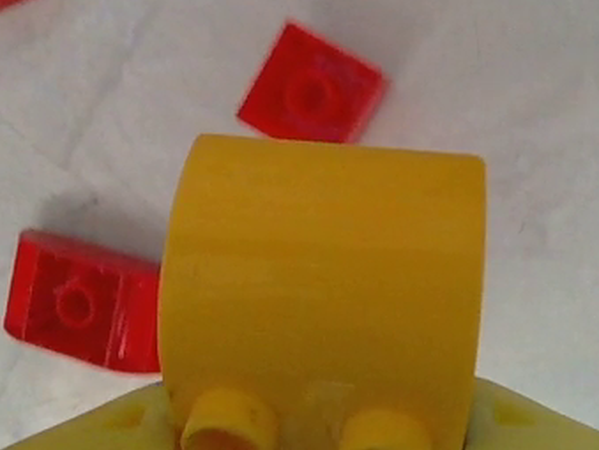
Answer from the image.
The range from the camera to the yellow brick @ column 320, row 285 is 2.8 in.
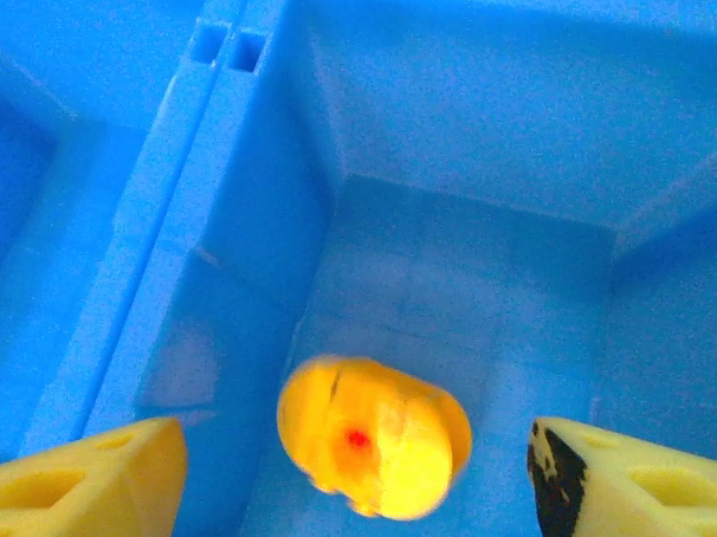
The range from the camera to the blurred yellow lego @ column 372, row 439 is 6.0 in.
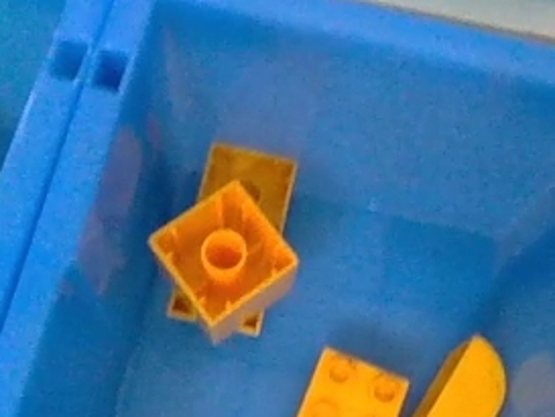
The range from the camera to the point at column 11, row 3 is 9.1 in.
